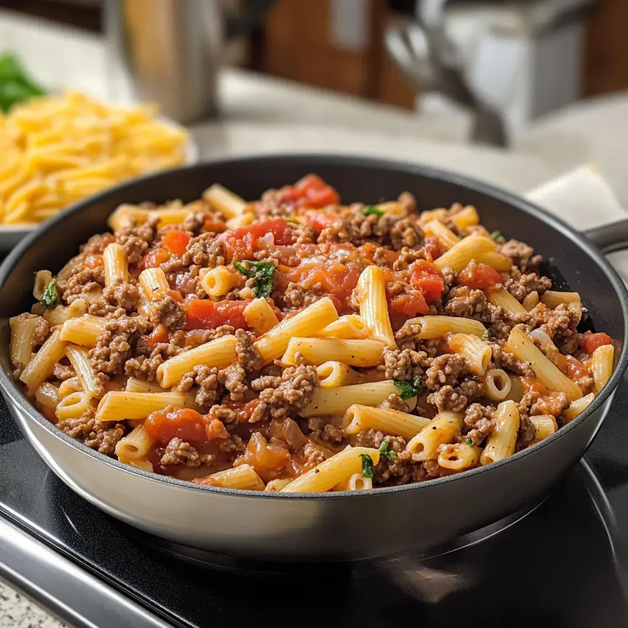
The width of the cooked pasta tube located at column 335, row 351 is 1.0 cm.
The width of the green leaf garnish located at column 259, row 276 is 1.5 cm.
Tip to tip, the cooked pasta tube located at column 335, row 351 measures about 4.3 cm.
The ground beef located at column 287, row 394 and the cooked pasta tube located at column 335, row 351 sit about 3.6 cm from each other.
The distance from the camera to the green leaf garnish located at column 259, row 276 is 59.6 cm.
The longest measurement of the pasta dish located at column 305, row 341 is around 27.3 cm.
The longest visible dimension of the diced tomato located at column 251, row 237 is 3.1 cm.
